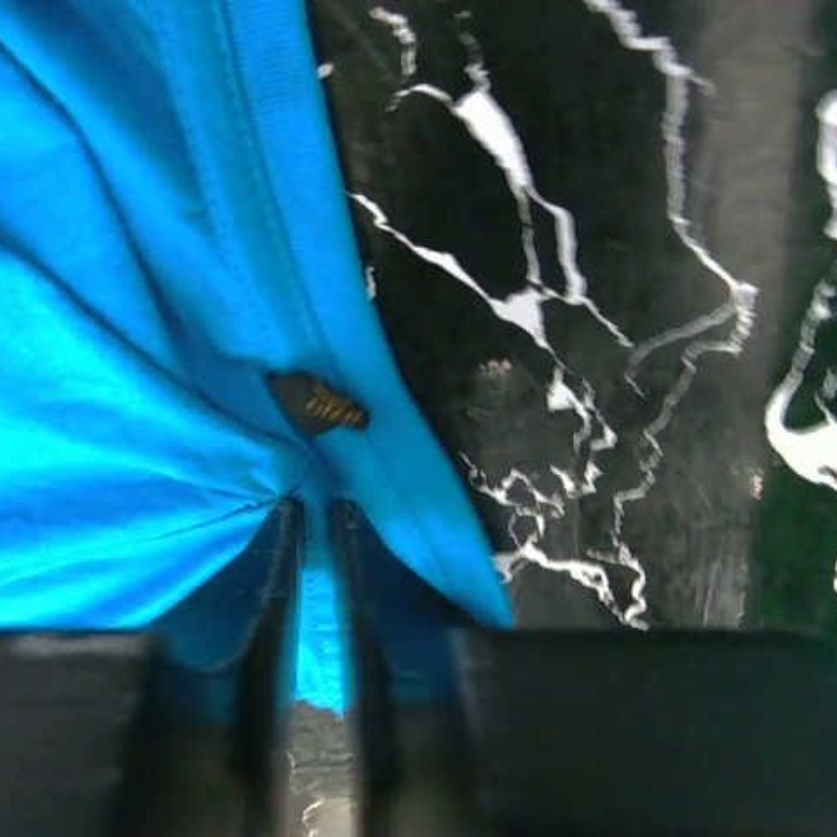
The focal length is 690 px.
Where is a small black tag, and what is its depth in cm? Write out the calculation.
Location: (307, 400)
Endpoints: (269, 379), (346, 426)
Size in the image = √((346 - 269)² + (426 - 379)²) = 90 px
Real size ≈ 1.8 cm
Distance = focal length × real size / size in the image = 690 × 1.8 / 90 = 13.8 cm
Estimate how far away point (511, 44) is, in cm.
9.7
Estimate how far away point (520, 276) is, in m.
0.118
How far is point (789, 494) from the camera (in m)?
0.137
